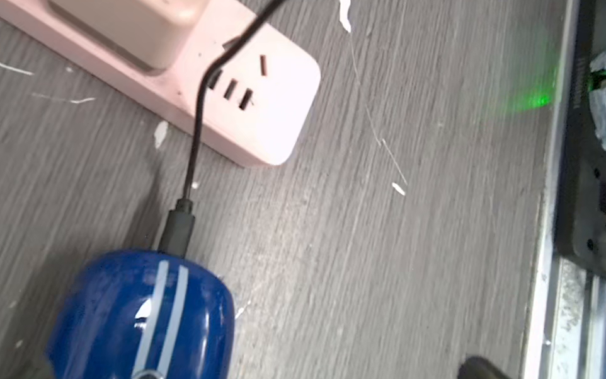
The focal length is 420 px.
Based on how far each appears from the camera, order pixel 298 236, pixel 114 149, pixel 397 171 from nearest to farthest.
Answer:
pixel 114 149 → pixel 298 236 → pixel 397 171

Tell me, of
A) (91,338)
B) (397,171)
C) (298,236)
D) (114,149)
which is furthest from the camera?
(397,171)

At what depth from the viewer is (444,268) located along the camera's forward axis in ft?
0.73

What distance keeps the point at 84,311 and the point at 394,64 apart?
0.17 metres

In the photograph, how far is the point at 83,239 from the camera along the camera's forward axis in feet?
0.46

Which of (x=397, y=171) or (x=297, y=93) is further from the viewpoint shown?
(x=397, y=171)

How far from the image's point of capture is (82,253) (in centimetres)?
13.9

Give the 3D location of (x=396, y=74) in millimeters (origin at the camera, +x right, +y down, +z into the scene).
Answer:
(46, -55, 217)

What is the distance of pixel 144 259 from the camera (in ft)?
0.39

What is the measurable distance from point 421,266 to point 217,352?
0.12 meters

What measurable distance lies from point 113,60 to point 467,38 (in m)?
0.20

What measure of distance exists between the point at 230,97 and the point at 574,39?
0.850ft

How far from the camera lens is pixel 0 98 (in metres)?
0.13

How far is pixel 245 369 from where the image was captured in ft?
0.55

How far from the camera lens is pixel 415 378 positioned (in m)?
0.21

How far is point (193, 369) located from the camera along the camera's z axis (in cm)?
12.0

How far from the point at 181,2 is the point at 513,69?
9.01 inches

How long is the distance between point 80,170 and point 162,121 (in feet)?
0.11

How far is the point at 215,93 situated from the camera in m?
0.14

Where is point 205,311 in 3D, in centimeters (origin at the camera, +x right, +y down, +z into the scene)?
(-2.9, 3.3, 12.4)

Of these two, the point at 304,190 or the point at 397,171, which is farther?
the point at 397,171

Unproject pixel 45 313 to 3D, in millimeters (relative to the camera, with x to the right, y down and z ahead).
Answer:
(-84, 38, 132)

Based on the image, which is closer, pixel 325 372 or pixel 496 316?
pixel 325 372
